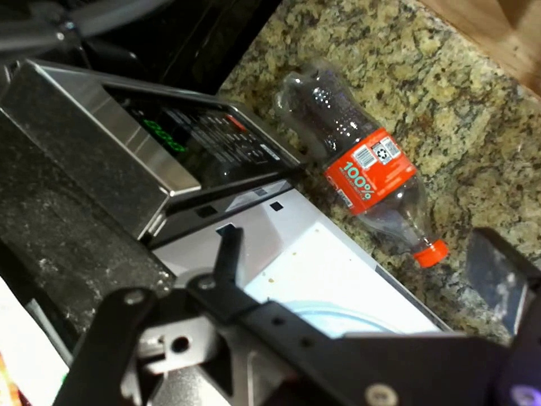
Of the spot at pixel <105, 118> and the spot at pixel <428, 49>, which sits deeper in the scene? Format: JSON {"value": "spot at pixel <428, 49>"}
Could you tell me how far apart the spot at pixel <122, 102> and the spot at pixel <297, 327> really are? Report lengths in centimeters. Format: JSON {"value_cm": 18.1}
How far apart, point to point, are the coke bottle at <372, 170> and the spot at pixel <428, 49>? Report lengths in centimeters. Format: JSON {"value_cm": 13.9}
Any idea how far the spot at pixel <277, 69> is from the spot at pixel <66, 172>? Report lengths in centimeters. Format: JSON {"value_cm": 30.2}
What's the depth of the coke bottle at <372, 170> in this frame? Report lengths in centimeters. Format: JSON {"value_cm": 35.9}
